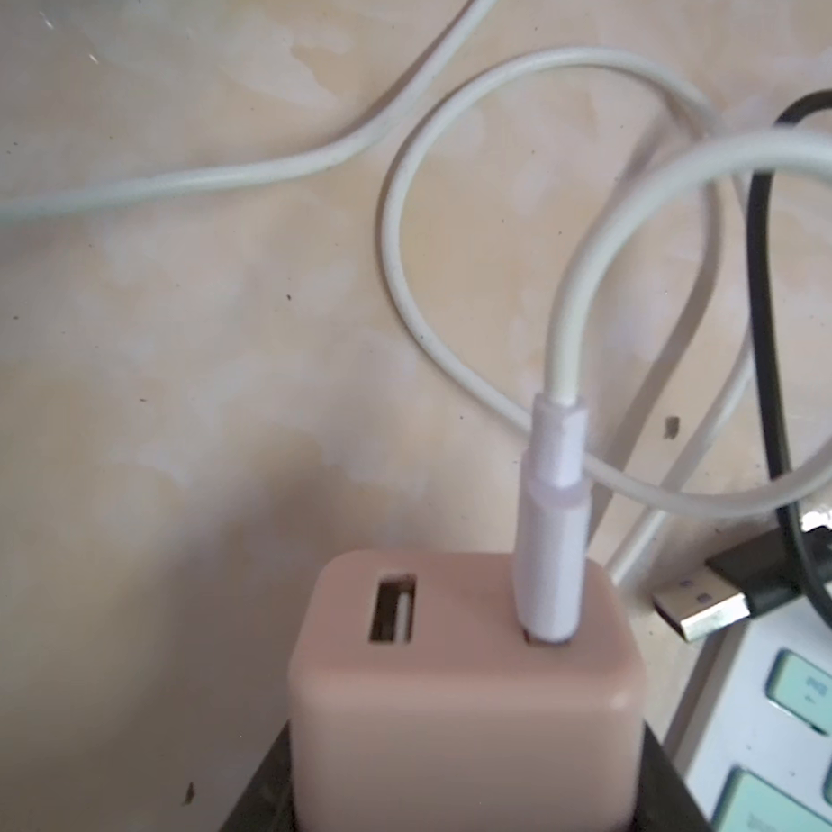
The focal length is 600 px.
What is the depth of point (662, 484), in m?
0.119
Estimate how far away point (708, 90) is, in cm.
13.7
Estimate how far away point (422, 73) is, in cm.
12.8
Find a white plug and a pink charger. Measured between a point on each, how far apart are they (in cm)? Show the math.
White plug: at (552, 545), depth ≈ 6.1 cm
Pink charger: at (459, 665), depth ≈ 6.1 cm
Gap across the image ≈ 1.5 cm
Depth gap = 6.1 − 6.1 = 0.0 cm
Distance = √(gap across the image² + depth gap²) = √(1.5² + 0.0²) = 1.5 cm
